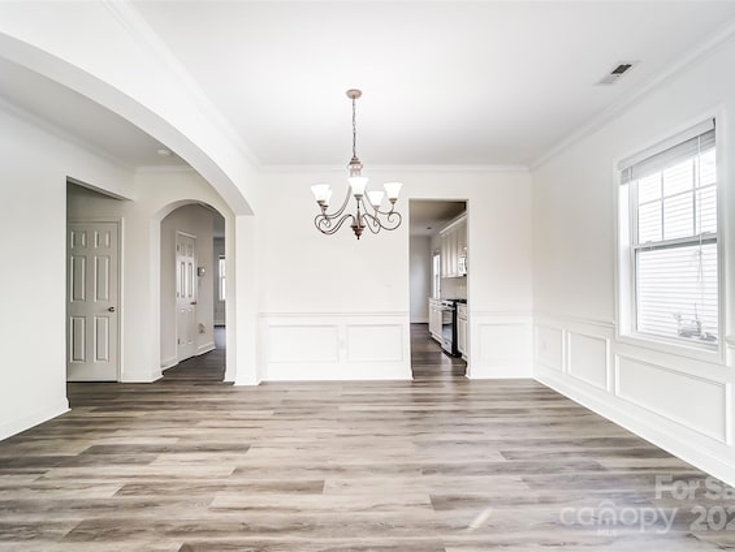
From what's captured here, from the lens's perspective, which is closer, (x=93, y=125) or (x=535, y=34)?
(x=535, y=34)

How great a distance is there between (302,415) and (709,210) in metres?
3.60

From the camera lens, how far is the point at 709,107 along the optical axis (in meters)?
2.50

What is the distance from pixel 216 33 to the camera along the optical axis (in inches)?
94.3

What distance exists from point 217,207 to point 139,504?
3.77 meters

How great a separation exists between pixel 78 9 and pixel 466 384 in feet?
15.5

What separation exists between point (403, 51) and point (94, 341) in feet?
17.0

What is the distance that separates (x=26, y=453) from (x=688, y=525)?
4.34 meters

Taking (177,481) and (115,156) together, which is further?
(115,156)

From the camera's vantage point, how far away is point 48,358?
3.73 metres

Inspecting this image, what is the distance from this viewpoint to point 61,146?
156 inches

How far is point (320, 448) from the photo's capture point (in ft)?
9.70

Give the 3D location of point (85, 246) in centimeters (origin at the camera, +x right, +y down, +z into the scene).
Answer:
(-372, -38, 515)

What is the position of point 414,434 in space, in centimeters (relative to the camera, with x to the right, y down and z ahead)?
(39, 132, 321)

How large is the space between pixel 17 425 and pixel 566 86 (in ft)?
17.6

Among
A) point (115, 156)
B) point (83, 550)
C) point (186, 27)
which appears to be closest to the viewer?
point (83, 550)

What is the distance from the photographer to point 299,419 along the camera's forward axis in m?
3.59

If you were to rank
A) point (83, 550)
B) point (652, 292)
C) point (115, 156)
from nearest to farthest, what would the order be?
point (83, 550), point (652, 292), point (115, 156)

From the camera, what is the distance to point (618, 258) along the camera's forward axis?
3.39m

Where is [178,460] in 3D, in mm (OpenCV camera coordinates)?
(-1352, 1321, 2790)

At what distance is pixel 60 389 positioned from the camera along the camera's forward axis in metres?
3.87

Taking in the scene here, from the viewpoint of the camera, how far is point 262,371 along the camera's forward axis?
5.10 metres

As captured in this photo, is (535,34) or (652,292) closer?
(535,34)
